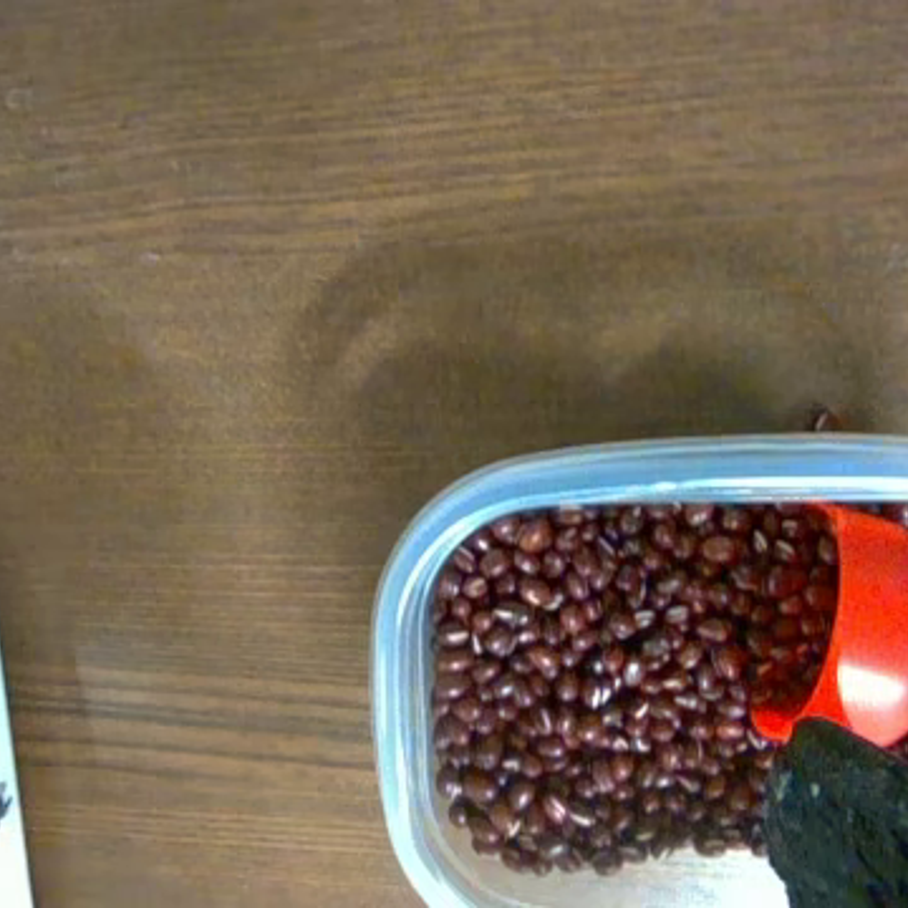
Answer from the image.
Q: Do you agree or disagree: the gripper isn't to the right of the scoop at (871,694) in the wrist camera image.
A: agree
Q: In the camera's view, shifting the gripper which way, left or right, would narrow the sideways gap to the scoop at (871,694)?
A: right
